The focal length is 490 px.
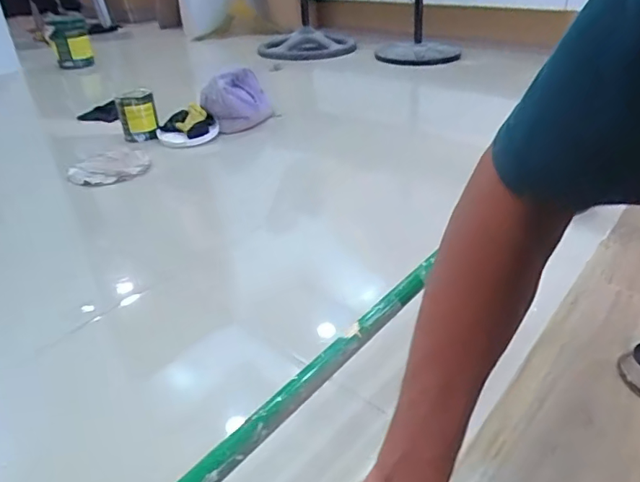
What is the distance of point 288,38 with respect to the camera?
240.9 centimetres

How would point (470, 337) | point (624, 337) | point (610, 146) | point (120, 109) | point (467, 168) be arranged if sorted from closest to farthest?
1. point (610, 146)
2. point (470, 337)
3. point (624, 337)
4. point (120, 109)
5. point (467, 168)

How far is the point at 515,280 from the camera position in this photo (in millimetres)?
353

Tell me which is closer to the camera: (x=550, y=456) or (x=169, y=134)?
(x=550, y=456)

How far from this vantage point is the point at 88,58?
2.50 metres

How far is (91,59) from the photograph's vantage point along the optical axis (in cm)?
248.8

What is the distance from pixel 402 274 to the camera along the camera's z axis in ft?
8.97

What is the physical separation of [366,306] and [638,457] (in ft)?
7.86

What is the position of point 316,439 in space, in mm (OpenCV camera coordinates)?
(-4, 221, 552)

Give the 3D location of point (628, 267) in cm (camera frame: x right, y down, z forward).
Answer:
(49.3, 4.3, 78.9)

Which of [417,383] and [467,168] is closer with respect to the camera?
[417,383]

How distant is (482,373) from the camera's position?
36.6 cm

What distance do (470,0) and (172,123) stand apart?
1.32 m

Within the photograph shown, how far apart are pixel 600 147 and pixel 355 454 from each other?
40.6 cm

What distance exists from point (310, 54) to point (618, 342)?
1.89 meters

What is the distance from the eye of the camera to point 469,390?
0.36 m

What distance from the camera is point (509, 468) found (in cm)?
52.5

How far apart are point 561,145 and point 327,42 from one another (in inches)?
87.56

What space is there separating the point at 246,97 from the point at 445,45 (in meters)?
0.93

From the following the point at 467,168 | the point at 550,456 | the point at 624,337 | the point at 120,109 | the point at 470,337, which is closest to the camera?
the point at 470,337

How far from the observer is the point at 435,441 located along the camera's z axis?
1.205 ft

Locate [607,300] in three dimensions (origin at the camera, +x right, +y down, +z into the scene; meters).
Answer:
(0.444, 0.092, 0.762)

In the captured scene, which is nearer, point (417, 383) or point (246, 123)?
point (417, 383)
